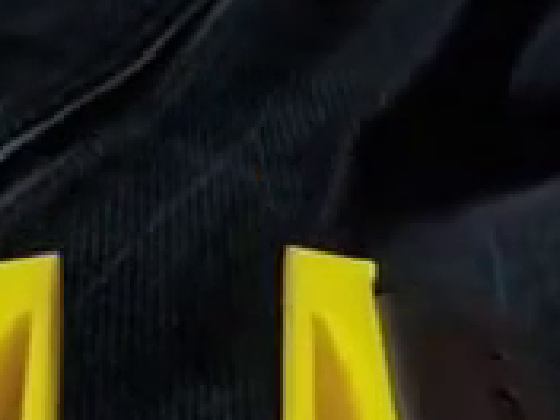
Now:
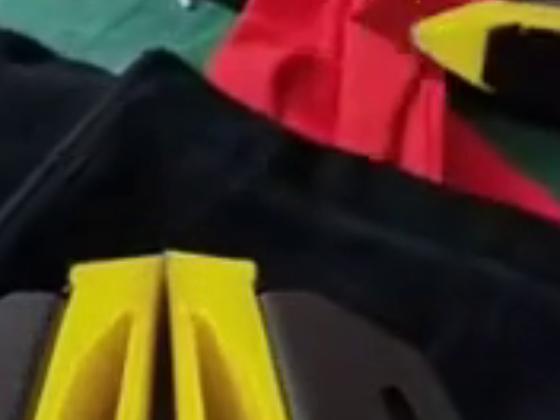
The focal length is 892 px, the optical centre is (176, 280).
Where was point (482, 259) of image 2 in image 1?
out of view
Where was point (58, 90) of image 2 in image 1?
out of view
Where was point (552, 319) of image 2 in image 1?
out of view
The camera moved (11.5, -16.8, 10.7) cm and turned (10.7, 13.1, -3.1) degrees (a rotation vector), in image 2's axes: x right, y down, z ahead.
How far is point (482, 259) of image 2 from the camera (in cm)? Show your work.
Match in image 1: out of view, so can't triangulate
Estimated depth: about 54.4 cm
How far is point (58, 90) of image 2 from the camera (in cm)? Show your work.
Match in image 1: out of view, so can't triangulate
Estimated depth: about 63.7 cm
